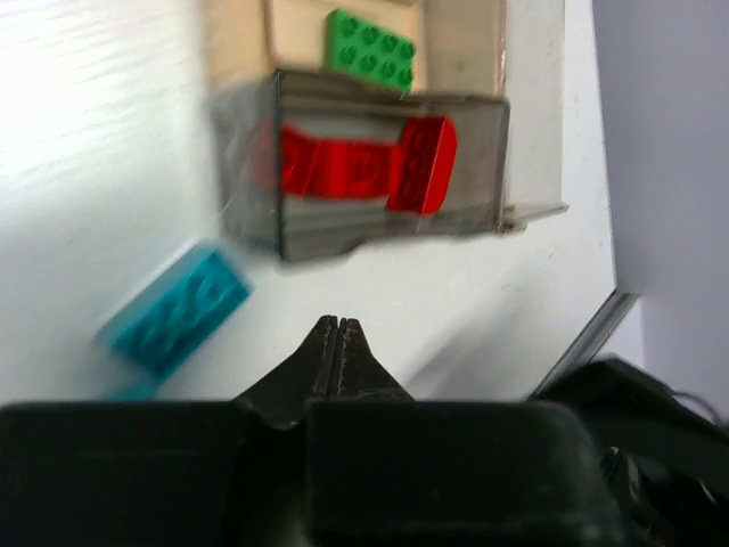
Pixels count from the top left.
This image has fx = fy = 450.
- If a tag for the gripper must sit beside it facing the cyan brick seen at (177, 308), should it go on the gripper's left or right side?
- Left.
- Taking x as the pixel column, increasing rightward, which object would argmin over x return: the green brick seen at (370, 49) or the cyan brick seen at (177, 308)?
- The cyan brick.
